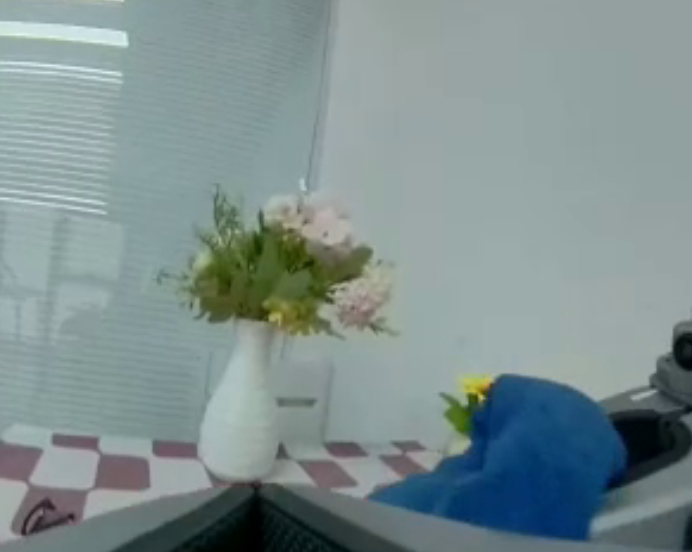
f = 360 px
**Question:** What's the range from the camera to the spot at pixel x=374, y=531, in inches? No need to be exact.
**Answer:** 3 inches.

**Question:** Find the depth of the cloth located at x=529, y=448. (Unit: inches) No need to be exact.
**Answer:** 4 inches.

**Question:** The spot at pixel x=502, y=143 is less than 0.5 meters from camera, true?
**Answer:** No.

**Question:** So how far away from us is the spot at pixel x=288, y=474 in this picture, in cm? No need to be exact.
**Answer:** 43 centimeters.

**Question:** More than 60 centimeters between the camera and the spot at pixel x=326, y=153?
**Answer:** Yes.

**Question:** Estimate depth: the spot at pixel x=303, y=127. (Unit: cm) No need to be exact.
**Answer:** 100 centimeters.

